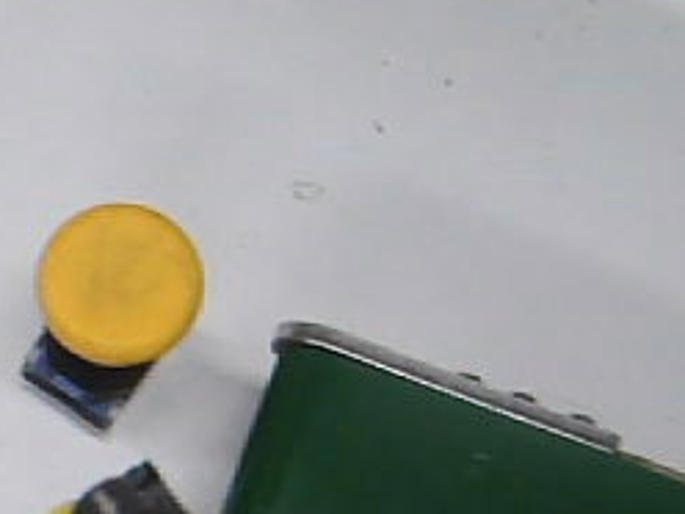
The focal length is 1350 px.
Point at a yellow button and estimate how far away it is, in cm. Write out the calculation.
Location: (120, 274)
Endpoints: (40, 286), (203, 286)
Size in pixels = 203 - 40 = 163 px
Real size: about 3.7 cm
Depth = focal length * real size / size in pixels = 1350 * 3.7 / 163 = 30.6 cm
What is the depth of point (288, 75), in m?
0.40
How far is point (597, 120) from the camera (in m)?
0.41
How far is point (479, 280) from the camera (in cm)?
39.0
